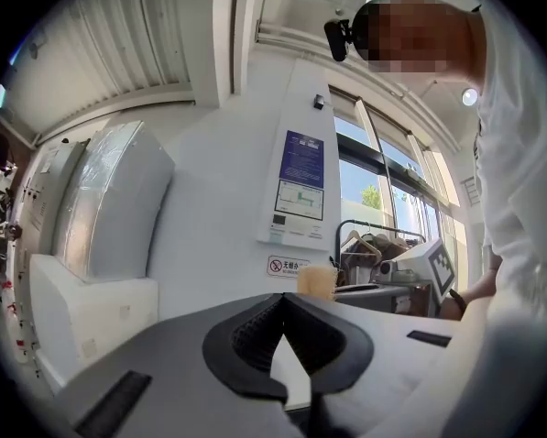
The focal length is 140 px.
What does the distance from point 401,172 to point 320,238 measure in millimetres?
1808

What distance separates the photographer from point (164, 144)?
2.776 feet

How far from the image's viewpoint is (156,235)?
0.672 meters

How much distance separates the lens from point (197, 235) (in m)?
0.724

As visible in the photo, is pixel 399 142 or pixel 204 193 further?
pixel 399 142

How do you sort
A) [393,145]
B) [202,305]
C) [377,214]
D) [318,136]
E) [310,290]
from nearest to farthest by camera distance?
[310,290]
[202,305]
[318,136]
[377,214]
[393,145]

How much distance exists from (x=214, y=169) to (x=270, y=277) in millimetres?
753

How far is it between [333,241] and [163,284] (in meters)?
1.024

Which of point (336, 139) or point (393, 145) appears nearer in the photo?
point (336, 139)

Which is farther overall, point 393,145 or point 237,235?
point 393,145

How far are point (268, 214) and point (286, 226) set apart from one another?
12.4 centimetres

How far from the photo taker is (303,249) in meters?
0.775

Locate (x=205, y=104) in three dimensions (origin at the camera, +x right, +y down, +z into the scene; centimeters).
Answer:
(-61.3, -101.7, 97.2)

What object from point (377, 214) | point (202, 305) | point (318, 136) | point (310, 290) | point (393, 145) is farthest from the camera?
point (393, 145)

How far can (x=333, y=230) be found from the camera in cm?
80.6

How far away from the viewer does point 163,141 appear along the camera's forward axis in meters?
0.853

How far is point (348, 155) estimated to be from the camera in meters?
1.406

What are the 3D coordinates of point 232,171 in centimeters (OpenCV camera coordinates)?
(-26.7, -30.5, 85.3)

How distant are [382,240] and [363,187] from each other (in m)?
0.887

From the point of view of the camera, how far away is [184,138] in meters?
0.880

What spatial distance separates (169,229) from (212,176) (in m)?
0.410

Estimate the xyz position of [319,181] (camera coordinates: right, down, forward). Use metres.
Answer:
(0.309, -0.254, 0.891)

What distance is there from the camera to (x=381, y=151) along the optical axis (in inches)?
58.86
